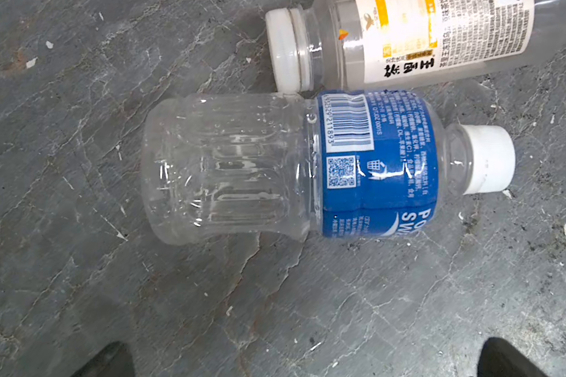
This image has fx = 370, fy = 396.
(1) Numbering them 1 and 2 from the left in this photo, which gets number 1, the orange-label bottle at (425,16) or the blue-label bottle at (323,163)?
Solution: The blue-label bottle.
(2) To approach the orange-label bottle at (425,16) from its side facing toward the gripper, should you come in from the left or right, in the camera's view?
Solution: Left.
